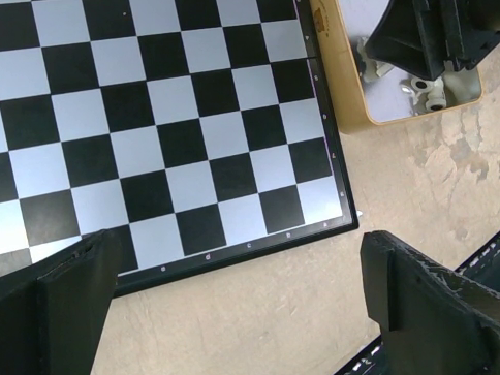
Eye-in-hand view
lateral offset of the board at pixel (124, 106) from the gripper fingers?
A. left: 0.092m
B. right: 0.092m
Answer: A.
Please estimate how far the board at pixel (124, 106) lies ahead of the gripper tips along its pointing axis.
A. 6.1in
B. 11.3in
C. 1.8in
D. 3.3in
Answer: A.
